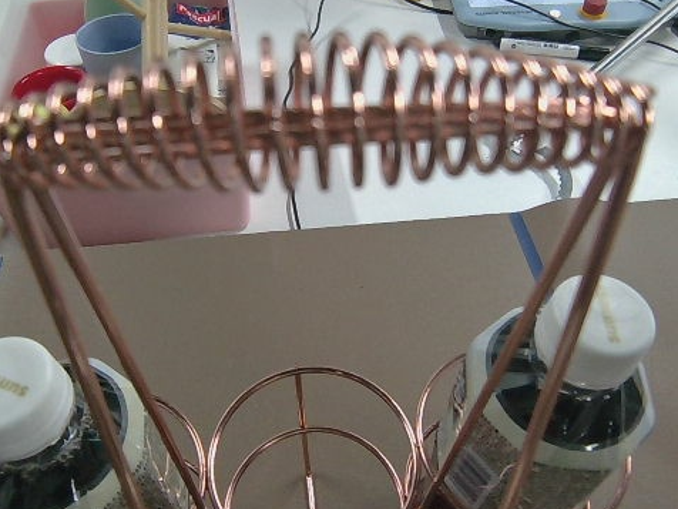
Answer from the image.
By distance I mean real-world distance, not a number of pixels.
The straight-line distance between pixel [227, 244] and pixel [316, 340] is one hundred twelve millimetres.
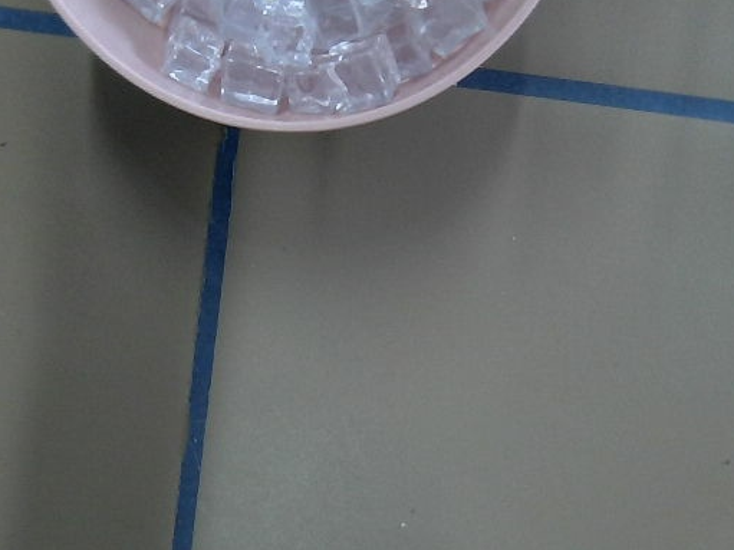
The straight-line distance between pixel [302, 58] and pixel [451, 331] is one hundred fifty-one millimetres.
